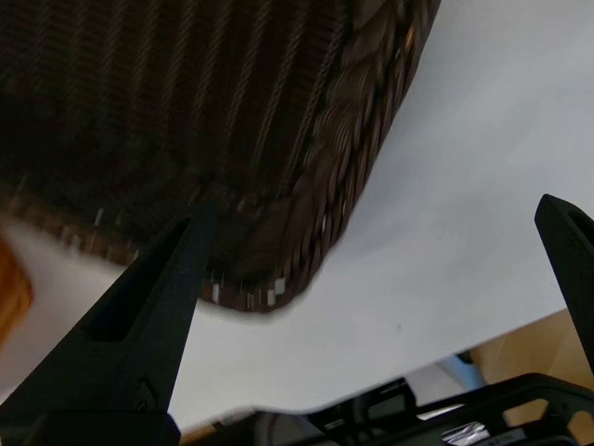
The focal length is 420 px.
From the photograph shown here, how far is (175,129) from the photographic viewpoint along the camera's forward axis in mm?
262

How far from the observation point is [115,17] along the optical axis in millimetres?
254

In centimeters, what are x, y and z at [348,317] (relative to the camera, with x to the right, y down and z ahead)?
(3.4, 6.2, 26.8)

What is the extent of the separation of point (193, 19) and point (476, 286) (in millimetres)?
232

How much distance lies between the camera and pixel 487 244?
244 millimetres

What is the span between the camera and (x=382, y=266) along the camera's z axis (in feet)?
0.85

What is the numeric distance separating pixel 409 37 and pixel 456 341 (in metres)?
0.19

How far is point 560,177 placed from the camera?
23.2 cm

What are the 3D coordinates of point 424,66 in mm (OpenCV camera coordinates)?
(73, -90, 234)

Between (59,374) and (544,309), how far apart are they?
26.1 centimetres

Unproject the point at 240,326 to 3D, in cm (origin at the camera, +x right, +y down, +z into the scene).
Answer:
(-3.7, 6.9, 28.0)

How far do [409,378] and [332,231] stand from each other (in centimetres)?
13.8

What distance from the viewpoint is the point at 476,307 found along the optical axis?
0.25m

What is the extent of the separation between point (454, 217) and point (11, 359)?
331 mm

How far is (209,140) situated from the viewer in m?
0.26

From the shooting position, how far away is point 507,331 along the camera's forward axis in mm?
252

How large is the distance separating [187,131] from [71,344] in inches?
7.87

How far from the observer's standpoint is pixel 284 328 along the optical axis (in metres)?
0.28
